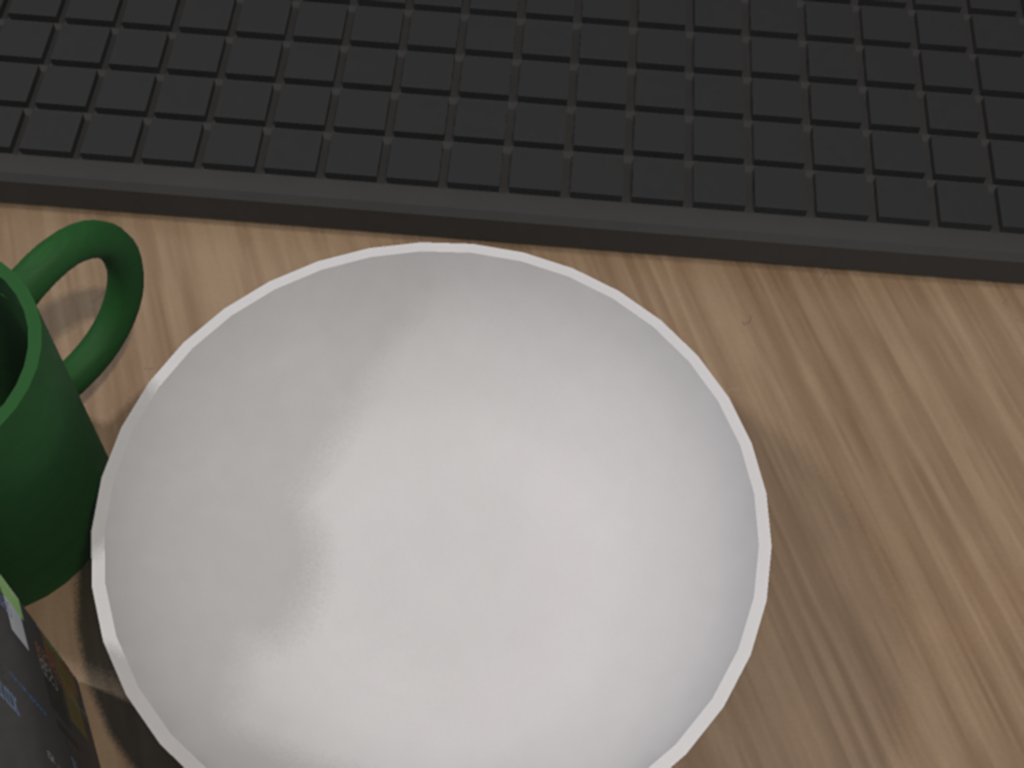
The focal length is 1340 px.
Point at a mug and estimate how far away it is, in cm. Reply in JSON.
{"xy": [50, 408], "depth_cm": 31.6}
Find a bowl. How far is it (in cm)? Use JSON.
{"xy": [431, 525], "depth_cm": 36.7}
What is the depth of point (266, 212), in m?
0.418
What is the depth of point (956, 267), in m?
0.415
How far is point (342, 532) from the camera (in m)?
0.365
